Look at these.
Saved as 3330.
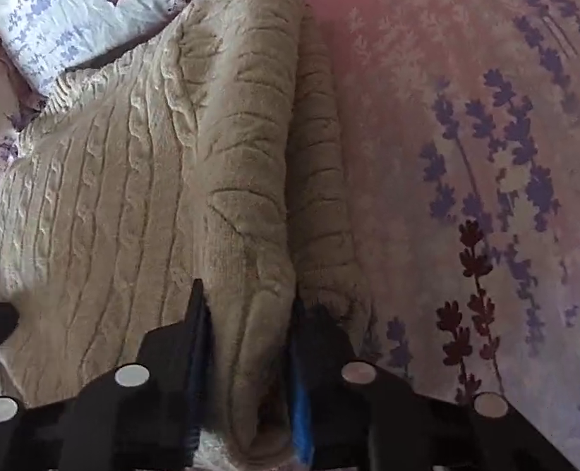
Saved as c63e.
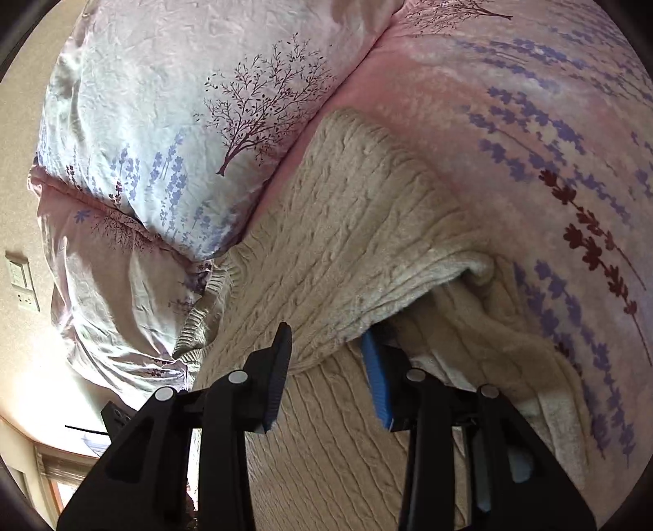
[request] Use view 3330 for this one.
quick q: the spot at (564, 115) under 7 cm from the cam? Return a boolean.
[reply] false
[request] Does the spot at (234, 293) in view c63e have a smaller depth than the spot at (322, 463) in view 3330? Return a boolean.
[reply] false
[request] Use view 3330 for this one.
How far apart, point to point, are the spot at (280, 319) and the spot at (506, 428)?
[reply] 5.9 cm
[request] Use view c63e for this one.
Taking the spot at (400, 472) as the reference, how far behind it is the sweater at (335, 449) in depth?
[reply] 3.5 cm
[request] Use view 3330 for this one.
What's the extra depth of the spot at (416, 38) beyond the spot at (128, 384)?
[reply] 9.0 cm
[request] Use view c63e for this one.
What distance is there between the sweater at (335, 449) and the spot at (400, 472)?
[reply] 4.8 cm
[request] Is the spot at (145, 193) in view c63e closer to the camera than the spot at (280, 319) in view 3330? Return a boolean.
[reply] false
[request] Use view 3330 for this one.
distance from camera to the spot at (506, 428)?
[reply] 6.5 cm
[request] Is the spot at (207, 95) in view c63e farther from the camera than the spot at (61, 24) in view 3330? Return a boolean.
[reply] false
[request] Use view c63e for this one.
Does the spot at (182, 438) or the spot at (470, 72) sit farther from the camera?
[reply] the spot at (470, 72)
